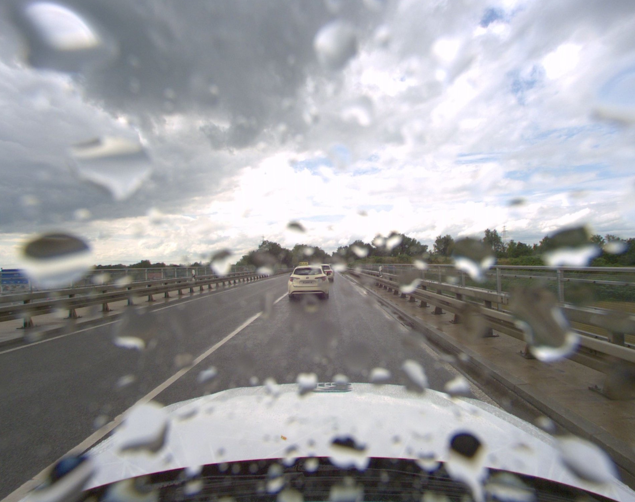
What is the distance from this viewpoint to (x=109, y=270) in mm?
15379

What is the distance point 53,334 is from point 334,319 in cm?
652

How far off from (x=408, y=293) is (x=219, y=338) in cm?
631

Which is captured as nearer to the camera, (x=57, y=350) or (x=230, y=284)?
(x=57, y=350)

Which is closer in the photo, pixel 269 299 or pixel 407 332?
pixel 407 332

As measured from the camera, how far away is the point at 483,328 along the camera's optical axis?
5980 mm

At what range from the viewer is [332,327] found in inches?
293

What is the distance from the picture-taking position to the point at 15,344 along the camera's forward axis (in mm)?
6478

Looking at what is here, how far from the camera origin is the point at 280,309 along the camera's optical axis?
34.7 feet

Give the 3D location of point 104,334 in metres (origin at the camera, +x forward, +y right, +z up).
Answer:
(7.21, -4.78, -1.85)

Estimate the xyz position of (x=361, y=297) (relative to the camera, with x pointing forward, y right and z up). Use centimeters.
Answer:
(1344, 187, -196)

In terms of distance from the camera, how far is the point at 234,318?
9.13 meters

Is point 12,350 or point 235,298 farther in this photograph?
point 235,298

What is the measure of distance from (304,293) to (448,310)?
691cm

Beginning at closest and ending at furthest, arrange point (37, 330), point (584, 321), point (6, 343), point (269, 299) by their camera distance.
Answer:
1. point (584, 321)
2. point (6, 343)
3. point (37, 330)
4. point (269, 299)

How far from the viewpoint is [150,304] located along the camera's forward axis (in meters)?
12.1

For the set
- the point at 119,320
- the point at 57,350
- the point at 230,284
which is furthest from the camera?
the point at 230,284

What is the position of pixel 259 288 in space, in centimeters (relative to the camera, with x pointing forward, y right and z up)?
(2078, -374, -239)

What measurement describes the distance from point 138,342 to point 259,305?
5774 mm

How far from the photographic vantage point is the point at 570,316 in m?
3.79

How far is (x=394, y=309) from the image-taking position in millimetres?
10010

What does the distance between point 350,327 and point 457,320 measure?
2439 millimetres

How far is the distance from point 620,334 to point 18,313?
10635 mm
